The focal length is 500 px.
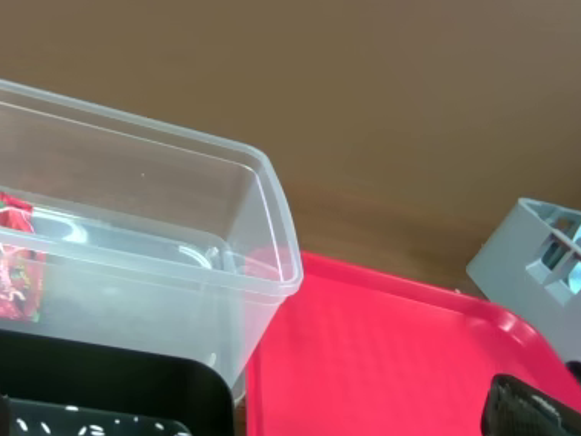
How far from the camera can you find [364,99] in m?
0.615

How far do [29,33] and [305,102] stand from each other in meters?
0.316

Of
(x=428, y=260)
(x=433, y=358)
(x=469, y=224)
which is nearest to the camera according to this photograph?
(x=433, y=358)

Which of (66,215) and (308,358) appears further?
(66,215)

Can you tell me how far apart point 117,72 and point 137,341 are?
1.240ft

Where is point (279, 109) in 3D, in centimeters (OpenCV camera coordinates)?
(-1.4, -13.0, 60.2)

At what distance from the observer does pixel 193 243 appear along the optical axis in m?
0.430

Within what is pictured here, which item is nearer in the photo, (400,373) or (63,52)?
(400,373)

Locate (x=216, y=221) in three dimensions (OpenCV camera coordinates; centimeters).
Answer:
(-6.4, 0.3, 42.8)

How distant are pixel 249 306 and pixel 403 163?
1.501 ft

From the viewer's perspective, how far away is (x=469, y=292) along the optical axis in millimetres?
558

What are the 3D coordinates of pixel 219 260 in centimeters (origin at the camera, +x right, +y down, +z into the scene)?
(-6.1, 3.6, 42.2)

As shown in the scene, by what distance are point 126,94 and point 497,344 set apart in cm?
46.6

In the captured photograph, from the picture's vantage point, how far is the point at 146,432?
26.7 centimetres

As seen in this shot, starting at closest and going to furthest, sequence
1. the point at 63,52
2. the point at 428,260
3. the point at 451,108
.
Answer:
the point at 63,52, the point at 428,260, the point at 451,108

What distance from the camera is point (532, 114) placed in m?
0.668

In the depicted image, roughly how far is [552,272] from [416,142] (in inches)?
9.28

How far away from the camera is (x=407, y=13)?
57.3cm

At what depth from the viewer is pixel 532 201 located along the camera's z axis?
1.859 ft

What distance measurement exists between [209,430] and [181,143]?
0.216m

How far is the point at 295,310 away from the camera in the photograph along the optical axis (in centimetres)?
41.0

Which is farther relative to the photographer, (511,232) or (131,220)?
(511,232)

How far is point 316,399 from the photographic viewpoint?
0.335 metres
